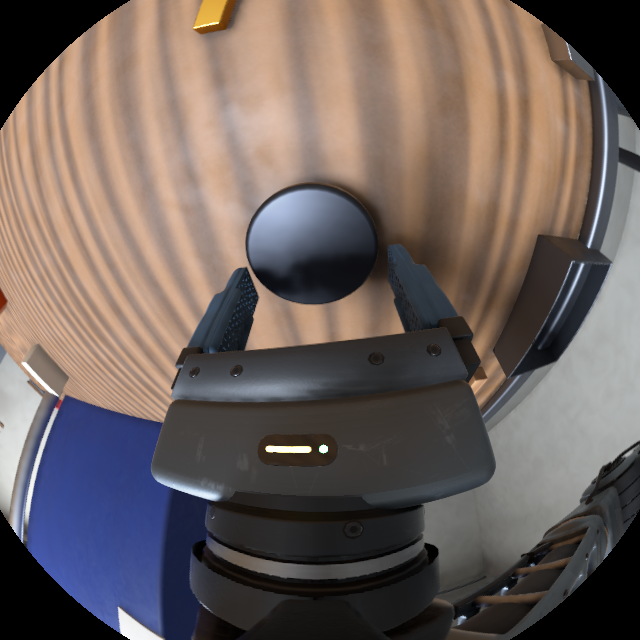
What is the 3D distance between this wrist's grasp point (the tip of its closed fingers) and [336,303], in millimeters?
67

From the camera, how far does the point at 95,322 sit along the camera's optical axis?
0.766 feet

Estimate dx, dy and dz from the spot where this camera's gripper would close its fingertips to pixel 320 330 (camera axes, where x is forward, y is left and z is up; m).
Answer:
(0.087, -0.001, -0.044)

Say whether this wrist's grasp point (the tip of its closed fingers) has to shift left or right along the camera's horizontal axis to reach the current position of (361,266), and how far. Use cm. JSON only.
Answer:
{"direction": "right", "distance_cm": 2.9}

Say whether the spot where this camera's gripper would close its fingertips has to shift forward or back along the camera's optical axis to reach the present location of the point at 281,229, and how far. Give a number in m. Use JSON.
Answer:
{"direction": "back", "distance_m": 0.021}

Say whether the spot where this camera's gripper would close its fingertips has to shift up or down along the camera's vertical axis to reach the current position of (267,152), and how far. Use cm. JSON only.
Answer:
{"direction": "up", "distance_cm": 8.3}

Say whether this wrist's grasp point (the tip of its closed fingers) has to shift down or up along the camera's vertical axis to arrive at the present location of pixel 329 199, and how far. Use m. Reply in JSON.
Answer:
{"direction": "up", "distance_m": 0.037}

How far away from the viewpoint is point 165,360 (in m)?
0.286

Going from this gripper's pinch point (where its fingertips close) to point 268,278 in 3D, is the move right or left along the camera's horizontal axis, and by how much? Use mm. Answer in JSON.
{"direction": "left", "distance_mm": 35}

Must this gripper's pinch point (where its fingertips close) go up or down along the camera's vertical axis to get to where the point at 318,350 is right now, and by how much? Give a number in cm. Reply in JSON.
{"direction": "down", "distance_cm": 4.2}

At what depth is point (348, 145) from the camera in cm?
11.9

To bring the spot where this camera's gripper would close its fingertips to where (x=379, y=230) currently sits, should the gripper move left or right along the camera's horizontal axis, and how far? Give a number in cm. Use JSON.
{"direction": "right", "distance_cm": 4.8}

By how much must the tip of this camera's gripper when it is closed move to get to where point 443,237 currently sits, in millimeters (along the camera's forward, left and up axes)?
(12, -106, 37)

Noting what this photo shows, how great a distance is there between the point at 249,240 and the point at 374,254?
3.23 inches

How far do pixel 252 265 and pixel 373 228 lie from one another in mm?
84

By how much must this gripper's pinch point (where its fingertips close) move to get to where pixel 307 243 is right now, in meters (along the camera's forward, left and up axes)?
(-0.014, 0.007, 0.015)

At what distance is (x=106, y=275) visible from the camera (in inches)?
7.08

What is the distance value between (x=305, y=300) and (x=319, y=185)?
0.083 metres

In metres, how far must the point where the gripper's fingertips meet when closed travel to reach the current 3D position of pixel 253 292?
0.048

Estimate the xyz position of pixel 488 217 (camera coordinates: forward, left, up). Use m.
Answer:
(0.144, -0.149, 0.090)
